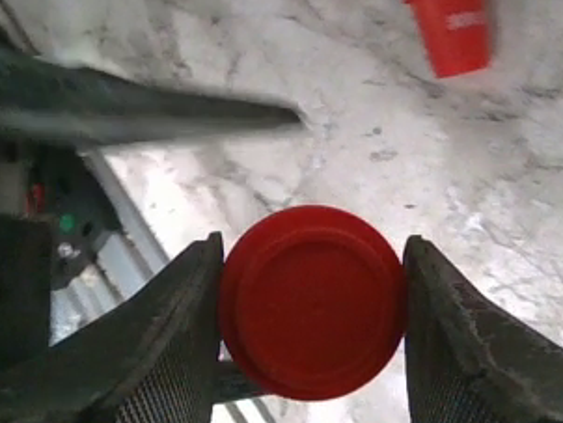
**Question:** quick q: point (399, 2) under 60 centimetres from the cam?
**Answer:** Yes.

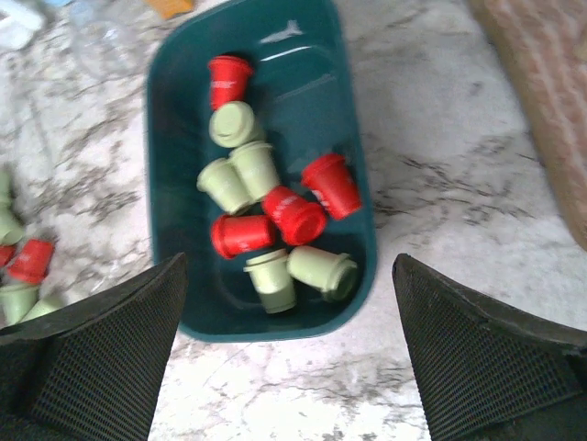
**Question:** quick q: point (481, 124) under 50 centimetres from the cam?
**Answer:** Yes.

